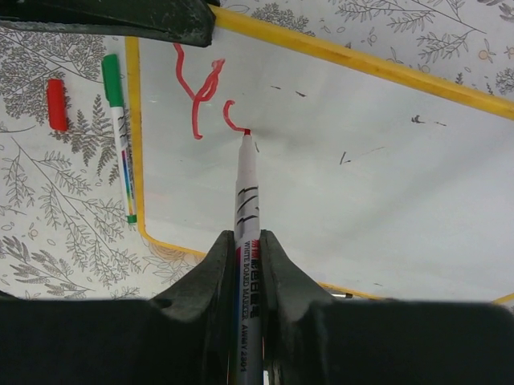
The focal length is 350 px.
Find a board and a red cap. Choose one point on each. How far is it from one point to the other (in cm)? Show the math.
Board: pixel (424, 204), depth ≈ 20.0 cm
Red cap: pixel (55, 83), depth ≈ 28.3 cm
Gap across the image ≈ 27.8 cm
Depth gap = 28.3 - 20.0 = 8.3 cm
Distance = sqrt(gap across the image^2 + depth gap^2) = sqrt(27.8^2 + 8.3^2) = 29.0 cm
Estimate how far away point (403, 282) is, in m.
0.284
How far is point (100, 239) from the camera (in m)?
0.312
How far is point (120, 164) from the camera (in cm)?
29.7
